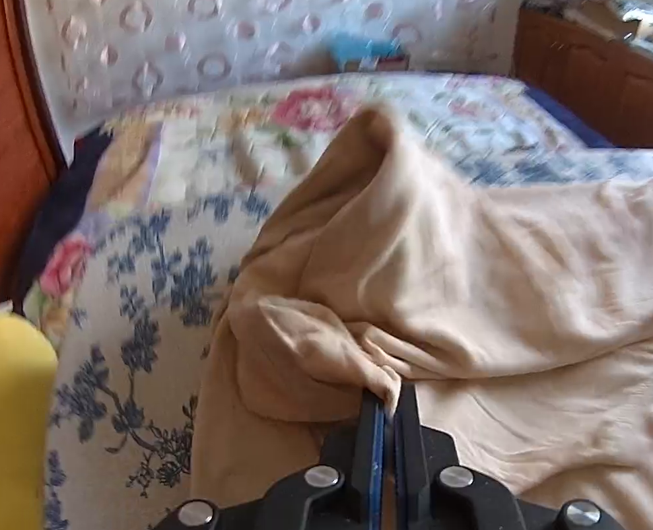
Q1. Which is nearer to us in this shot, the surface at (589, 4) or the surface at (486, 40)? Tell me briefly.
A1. That would be the surface at (589, 4).

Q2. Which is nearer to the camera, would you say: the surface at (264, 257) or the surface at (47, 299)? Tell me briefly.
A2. I'd say the surface at (264, 257).

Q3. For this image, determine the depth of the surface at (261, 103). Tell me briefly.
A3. The surface at (261, 103) sits about 1.095m away.

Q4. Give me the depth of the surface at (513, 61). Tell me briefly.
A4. Looks like 1.861m.

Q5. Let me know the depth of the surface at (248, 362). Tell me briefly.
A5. Estimated at 0.151m.

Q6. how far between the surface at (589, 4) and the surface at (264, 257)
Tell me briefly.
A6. I'd say 1.917m.

